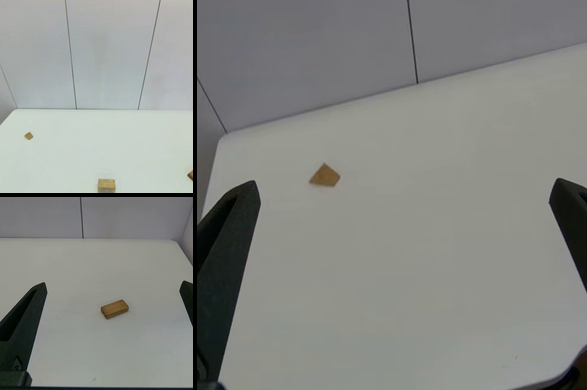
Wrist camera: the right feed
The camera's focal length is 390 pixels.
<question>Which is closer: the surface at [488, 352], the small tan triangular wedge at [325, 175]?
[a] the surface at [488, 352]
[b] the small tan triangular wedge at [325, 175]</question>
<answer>[a]</answer>
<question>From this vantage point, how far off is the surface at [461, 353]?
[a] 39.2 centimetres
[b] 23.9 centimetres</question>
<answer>[a]</answer>
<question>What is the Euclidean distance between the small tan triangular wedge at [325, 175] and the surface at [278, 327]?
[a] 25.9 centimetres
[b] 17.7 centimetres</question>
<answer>[a]</answer>
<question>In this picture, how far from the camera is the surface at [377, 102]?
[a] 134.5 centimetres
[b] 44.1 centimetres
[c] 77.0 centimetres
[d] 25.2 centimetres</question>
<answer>[c]</answer>
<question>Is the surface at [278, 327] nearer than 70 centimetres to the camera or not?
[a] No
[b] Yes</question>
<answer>[b]</answer>
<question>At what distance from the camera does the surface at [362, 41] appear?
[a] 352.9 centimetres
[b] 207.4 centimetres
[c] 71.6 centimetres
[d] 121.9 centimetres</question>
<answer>[c]</answer>
